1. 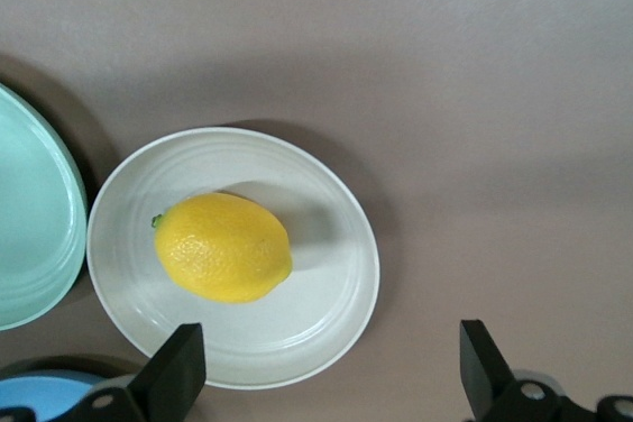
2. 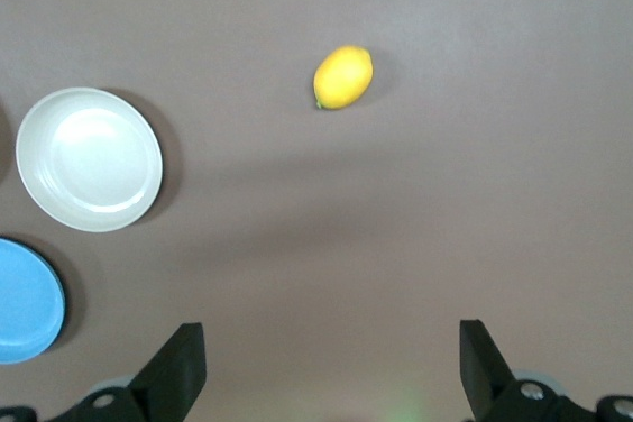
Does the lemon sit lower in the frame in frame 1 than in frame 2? yes
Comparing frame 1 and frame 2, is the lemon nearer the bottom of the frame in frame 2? no
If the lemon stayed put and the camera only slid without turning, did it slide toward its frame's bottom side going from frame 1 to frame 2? yes
